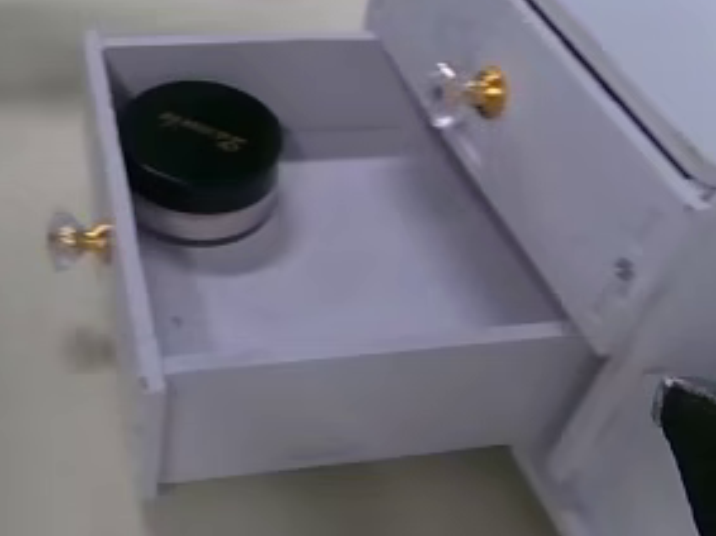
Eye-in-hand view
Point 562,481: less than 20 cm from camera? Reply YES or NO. NO
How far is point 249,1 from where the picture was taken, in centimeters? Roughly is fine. about 46 cm
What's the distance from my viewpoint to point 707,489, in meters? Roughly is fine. about 0.10 m
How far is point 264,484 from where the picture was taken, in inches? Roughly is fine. about 11 in
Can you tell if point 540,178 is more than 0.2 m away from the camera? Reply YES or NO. YES
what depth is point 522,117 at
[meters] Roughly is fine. about 0.26 m
